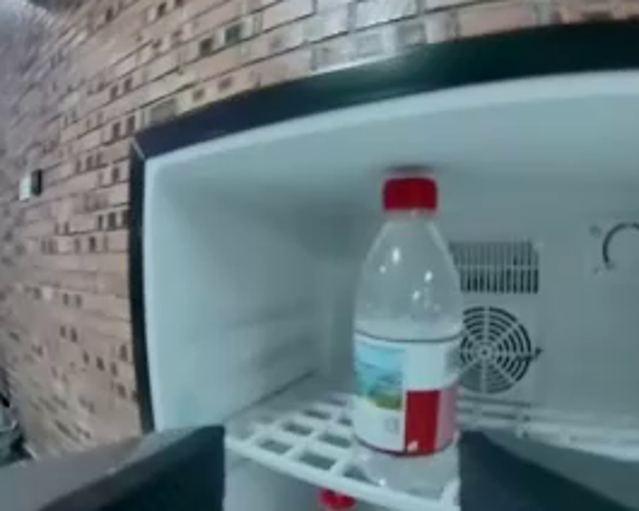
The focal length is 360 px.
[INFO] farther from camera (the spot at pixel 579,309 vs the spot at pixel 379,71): spot at pixel 579,309
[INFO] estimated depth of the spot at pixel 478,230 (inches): 12.2
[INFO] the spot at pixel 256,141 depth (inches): 6.9
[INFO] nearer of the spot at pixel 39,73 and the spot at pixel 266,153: spot at pixel 266,153
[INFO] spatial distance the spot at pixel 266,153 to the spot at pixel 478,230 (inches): 8.4
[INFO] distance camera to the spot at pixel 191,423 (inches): 9.6
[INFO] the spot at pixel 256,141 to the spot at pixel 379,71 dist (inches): 2.7
